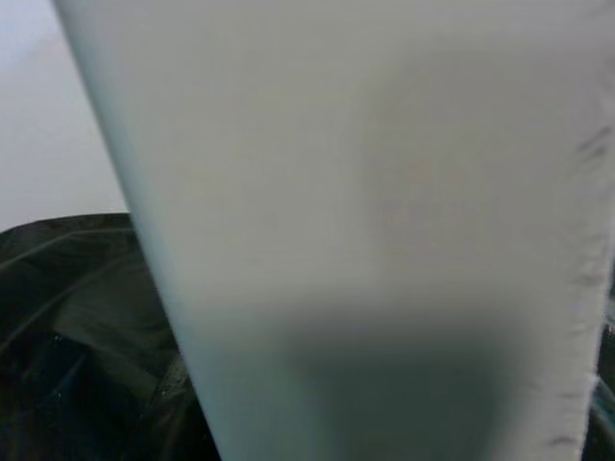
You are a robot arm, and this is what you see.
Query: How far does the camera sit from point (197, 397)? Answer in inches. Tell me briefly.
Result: Point (197, 397) sits about 2.7 inches away.
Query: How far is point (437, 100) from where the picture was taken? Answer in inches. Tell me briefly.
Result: 1.8 inches or so.
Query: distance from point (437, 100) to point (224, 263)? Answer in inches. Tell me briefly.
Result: My estimate is 1.5 inches.
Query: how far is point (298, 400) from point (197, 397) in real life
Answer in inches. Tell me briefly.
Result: Straight line: 0.7 inches.
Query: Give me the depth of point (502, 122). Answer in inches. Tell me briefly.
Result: Close to 1.9 inches.
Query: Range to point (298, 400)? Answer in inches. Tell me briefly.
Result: Somewhere near 2.6 inches.
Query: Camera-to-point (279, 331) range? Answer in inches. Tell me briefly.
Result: Looks like 2.4 inches.
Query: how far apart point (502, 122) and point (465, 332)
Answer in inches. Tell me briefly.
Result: Close to 1.2 inches.
